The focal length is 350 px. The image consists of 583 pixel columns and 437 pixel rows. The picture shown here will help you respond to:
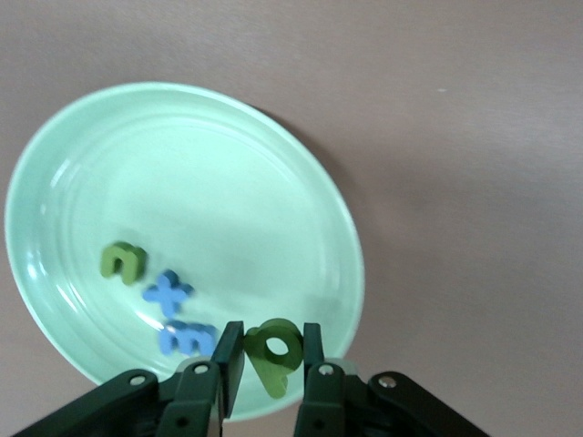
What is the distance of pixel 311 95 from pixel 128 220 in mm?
129

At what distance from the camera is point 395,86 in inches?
6.86

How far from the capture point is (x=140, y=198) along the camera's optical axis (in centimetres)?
20.4

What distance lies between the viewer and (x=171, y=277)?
21.3cm

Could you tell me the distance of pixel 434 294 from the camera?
206 mm

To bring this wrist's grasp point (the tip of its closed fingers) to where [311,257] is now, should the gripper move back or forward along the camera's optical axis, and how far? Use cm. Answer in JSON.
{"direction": "forward", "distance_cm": 3.7}

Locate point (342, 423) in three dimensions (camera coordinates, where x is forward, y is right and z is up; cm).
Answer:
(8.6, 1.2, -4.9)

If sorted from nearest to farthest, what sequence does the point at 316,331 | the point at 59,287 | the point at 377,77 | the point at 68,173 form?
the point at 316,331 < the point at 377,77 < the point at 68,173 < the point at 59,287

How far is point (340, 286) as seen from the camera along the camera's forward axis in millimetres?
192

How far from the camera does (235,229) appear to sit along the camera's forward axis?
20.3 centimetres

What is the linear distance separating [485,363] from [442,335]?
0.034 meters

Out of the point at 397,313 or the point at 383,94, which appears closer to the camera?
the point at 383,94

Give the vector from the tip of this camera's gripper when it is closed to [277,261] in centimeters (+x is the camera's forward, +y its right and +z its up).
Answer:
(4.2, 0.0, 3.9)

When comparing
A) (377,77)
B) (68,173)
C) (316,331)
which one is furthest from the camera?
(68,173)

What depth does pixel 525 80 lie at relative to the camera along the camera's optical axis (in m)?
0.167

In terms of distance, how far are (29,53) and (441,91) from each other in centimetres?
21.8

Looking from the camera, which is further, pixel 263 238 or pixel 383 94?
pixel 263 238

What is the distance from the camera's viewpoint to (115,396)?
0.101 metres

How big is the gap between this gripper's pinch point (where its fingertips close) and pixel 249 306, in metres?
0.057

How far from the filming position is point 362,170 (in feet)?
0.619

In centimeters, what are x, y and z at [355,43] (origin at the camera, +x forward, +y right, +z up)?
(17.0, 3.0, 8.7)

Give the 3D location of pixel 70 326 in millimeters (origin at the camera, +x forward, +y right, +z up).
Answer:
(222, -142, -66)

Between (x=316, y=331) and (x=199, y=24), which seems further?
(x=199, y=24)

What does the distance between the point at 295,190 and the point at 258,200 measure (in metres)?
0.022

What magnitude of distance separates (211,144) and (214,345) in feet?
0.409

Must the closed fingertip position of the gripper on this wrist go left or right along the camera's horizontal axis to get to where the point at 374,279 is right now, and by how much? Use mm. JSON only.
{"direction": "right", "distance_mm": 57}

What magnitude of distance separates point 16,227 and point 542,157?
283mm
